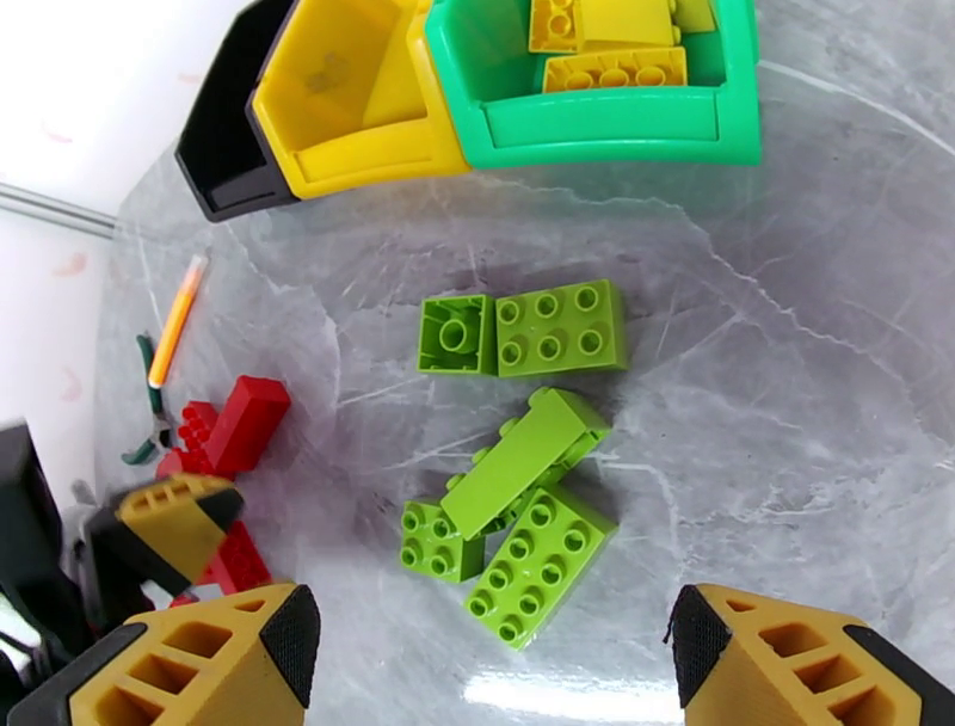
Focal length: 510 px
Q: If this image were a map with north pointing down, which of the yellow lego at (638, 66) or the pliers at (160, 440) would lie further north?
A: the pliers
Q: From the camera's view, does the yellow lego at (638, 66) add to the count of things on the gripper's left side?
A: no
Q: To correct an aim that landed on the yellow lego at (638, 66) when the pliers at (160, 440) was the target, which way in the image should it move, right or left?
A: left
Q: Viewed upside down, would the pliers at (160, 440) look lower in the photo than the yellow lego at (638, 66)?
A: no
